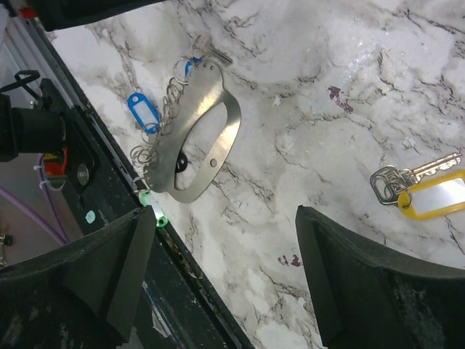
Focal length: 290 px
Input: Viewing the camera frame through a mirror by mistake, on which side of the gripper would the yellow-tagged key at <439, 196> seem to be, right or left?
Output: Left
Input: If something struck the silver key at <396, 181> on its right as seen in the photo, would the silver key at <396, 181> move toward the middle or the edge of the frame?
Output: The middle
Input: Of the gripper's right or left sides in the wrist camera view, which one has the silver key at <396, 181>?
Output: Right
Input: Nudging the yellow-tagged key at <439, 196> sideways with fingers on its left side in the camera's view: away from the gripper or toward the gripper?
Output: Away from the gripper
